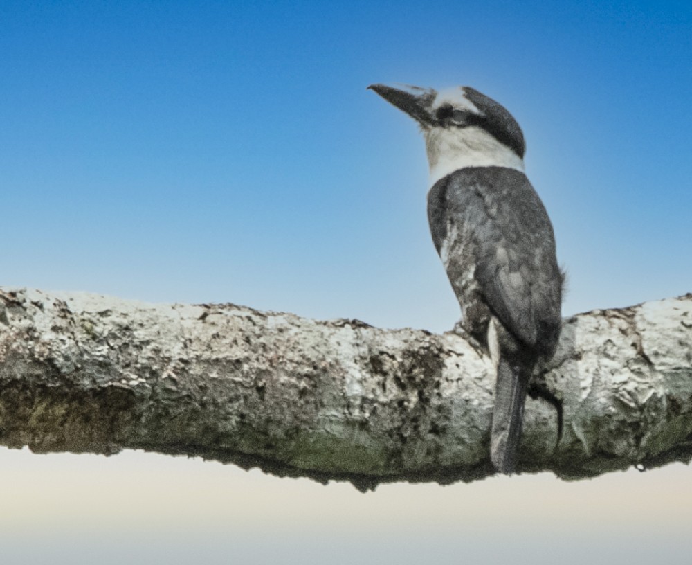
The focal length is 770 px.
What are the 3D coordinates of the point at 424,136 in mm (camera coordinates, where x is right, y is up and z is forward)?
(431, 803, 4199)

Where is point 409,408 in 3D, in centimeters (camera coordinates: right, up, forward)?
(21, -42, 252)

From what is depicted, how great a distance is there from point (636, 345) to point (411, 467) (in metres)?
0.96

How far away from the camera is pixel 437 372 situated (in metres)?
2.61

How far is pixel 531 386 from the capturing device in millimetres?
2754

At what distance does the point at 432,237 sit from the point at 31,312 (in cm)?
188

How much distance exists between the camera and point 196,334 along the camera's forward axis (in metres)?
2.37

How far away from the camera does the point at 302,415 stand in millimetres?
2395

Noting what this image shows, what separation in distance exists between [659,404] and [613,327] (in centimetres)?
32

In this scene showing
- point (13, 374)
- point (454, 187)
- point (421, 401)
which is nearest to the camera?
point (13, 374)

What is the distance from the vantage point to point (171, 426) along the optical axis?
234 centimetres

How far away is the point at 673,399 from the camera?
9.13ft

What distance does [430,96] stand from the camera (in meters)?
4.17

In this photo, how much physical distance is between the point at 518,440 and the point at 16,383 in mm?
1598

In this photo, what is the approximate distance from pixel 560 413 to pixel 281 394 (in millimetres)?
1020

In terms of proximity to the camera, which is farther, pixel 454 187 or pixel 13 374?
pixel 454 187

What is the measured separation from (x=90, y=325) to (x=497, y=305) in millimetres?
1539

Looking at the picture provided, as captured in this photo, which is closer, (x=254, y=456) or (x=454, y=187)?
(x=254, y=456)

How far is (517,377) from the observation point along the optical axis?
2.67m

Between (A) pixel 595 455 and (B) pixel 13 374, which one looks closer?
(B) pixel 13 374

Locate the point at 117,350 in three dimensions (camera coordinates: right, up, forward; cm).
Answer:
(-67, -20, 226)

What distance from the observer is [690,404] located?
280 centimetres

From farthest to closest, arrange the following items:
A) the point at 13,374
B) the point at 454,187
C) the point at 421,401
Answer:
the point at 454,187
the point at 421,401
the point at 13,374
